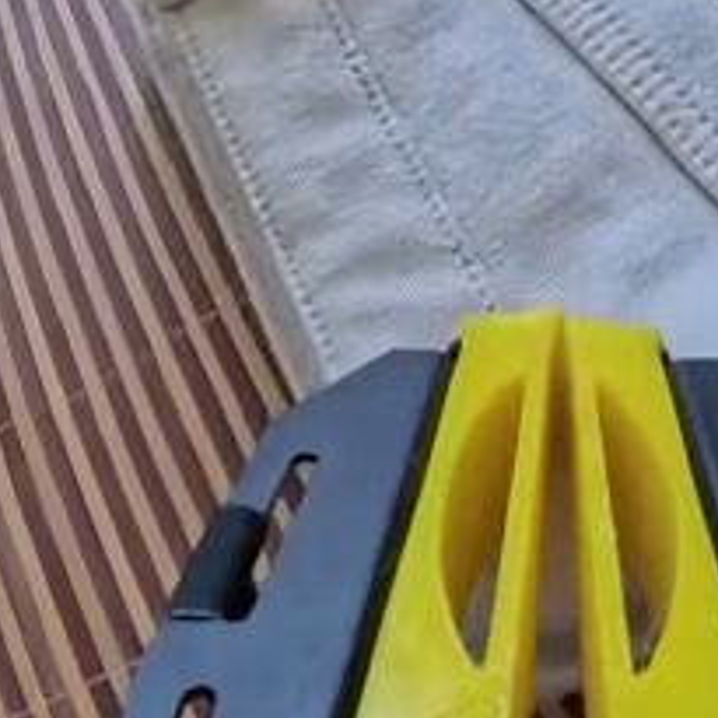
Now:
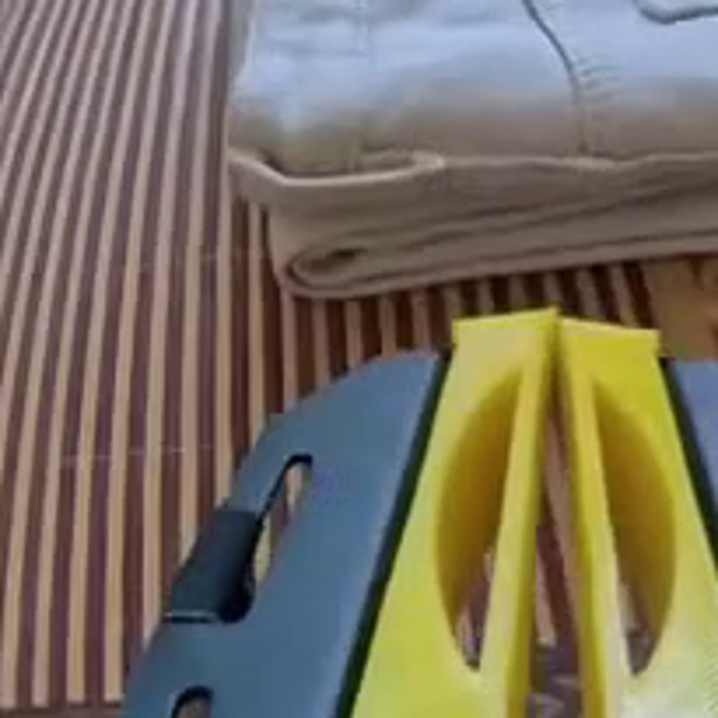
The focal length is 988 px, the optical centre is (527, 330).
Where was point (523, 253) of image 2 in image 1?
out of view
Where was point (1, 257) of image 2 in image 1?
[56, 323]
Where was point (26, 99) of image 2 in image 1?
out of view
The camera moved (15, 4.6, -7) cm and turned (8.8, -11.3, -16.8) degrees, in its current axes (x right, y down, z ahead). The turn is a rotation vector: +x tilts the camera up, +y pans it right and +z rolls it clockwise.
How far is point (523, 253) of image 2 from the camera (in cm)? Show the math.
In image 1: out of view, so can't triangulate
Estimated depth ≈ 40.9 cm
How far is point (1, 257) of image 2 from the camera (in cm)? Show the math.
In image 1: (56, 323)
Lens distortion: too large to triangulate
Estimated depth ≈ 43.9 cm
